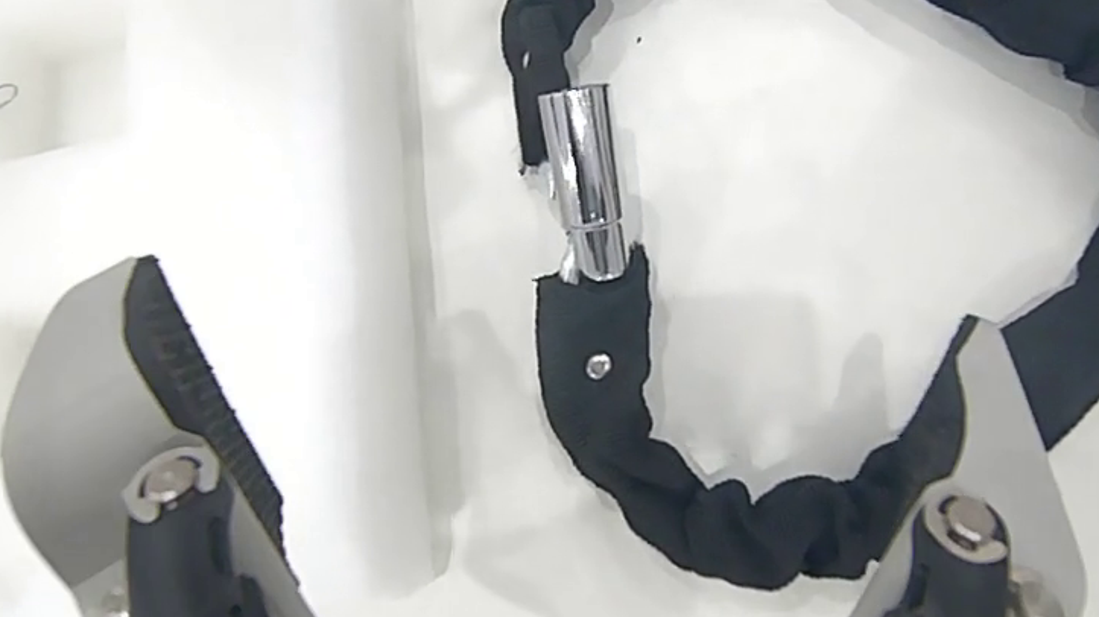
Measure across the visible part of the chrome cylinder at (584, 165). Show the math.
Physical span ≈ 5.0 cm
Endpoints: (571, 87), (604, 280)
Apparent span = √((604 − 571)² + (280 − 87)²) = 196 px
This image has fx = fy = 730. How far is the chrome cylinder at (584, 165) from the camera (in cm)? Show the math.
Distance from the camera = focal length × physical span / apparent span = 730 × 5.0 / 196 = 18.6 cm
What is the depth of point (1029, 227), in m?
0.204
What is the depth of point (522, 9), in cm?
21.6
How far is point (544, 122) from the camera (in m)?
0.185
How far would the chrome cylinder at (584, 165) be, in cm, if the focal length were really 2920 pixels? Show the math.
Distance from the camera = focal length × physical span / apparent span = 2920 × 5.0 / 196 = 74.5 cm
